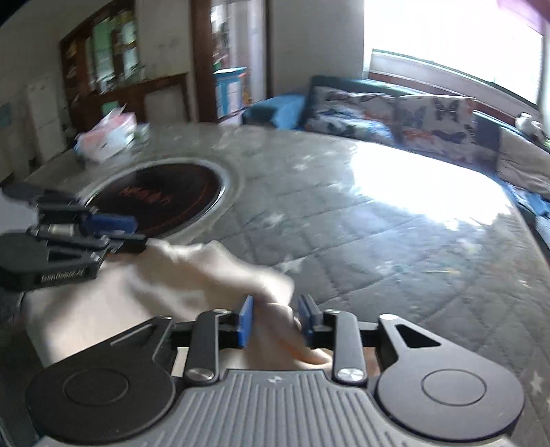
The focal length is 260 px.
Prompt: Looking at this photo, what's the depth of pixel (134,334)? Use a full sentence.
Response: The distance between the lens and pixel (134,334) is 7 centimetres.

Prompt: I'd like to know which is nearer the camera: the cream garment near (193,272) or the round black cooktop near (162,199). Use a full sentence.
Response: Comparing how far the cream garment near (193,272) and the round black cooktop near (162,199) are from the camera, the nearer is the cream garment.

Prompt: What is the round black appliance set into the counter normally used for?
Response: Cooking or heating food

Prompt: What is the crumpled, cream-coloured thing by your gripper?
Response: It is a piece of soft cream fabric, possibly a garment.

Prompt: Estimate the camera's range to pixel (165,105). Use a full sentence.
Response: Measured from the camera, pixel (165,105) is 222 centimetres away.

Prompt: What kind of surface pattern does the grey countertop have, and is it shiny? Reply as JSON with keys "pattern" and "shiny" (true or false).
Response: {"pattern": "speckled", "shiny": true}

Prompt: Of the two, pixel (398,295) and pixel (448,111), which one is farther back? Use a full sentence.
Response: In terms of distance to the camera, between pixel (398,295) and pixel (448,111) the larger belongs to pixel (448,111).

